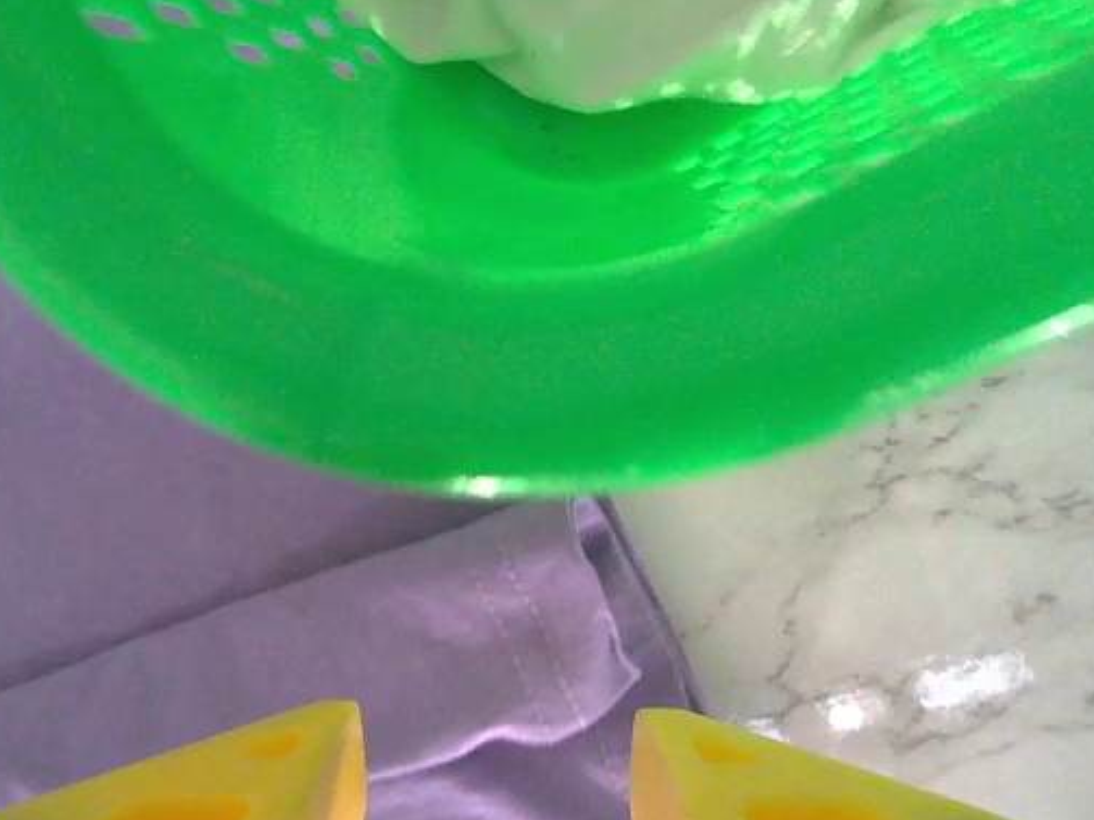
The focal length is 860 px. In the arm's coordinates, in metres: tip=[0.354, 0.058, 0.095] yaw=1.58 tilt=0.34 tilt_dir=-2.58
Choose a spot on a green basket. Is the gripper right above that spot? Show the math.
Green basket: at (451, 325)
Spot straight below the gripper: (575, 537)
Gap right in the image ≈ -0.004 m
Gap up in the image ≈ 0.046 m
Image right, in the arm's axes = (cos(yaw), sin(yaw)) = (cos(1.58), sin(1.58)) = (-0.009, 1.000)
Image up, in the arm's axes = (-sin(yaw), cos(yaw)) = (-1.000, -0.009)
Move = gap right * image right + gap up * image up = -0.004 * (-0.009, 1.000) + 0.046 * (-1.000, -0.009) = (-0.046, -0.004) m
Target = tip + move = (0.354, 0.058) + (-0.046, -0.004) = (0.308, 0.054) m
Length of the move = sqrt((-0.046)^2 + (-0.004)^2) = 0.046 m
Lined up (within 0.02 m)? 0.046 >= 0.02, so no
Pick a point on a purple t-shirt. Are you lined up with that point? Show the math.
Purple t-shirt: at (451, 694)
Spot straight below the gripper: (575, 537)
Gap right in the image ≈ -0.027 m
Gap up in the image ≈ -0.038 m
Image right, in the arm's axes = (cos(yaw), sin(yaw)) = (cos(1.58), sin(1.58)) = (-0.009, 1.000)
Image up, in the arm's axes = (-sin(yaw), cos(yaw)) = (-1.000, -0.009)
Move = gap right * image right + gap up * image up = -0.027 * (-0.009, 1.000) + (-0.038) * (-1.000, -0.009) = (0.038, -0.027) m
Target = tip + move = (0.354, 0.058) + (0.038, -0.027) = (0.392, 0.031) m
Length of the move = sqrt(0.038^2 + (-0.027)^2) = 0.047 m
Lined up (within 0.02 m)? 0.047 >= 0.02, so no
